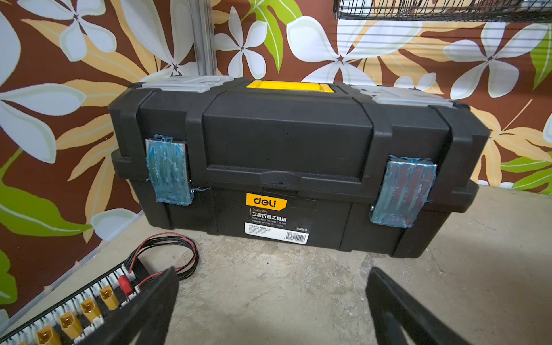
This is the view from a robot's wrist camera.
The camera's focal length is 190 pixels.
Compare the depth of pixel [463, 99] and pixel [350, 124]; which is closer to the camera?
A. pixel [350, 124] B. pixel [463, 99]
A

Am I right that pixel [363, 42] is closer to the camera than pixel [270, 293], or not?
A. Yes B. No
B

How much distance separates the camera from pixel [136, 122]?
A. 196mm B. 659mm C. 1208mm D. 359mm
A

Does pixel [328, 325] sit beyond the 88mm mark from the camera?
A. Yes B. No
A

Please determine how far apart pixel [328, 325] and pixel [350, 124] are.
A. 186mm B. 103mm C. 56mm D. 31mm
A

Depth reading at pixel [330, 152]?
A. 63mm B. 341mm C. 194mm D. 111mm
C

